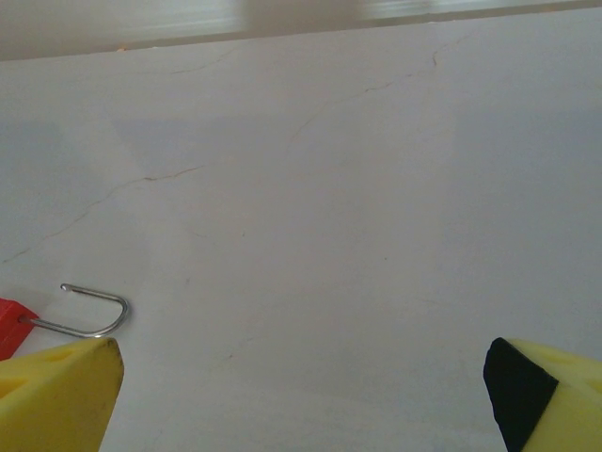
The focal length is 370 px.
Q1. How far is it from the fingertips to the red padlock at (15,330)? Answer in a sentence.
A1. The red padlock at (15,330) lies roughly 189 millimeters from the fingertips.

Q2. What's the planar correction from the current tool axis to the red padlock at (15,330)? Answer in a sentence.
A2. Aligning the claw with the red padlock at (15,330) in gripper coordinates takes 156 millimeters left and 67 millimeters down.

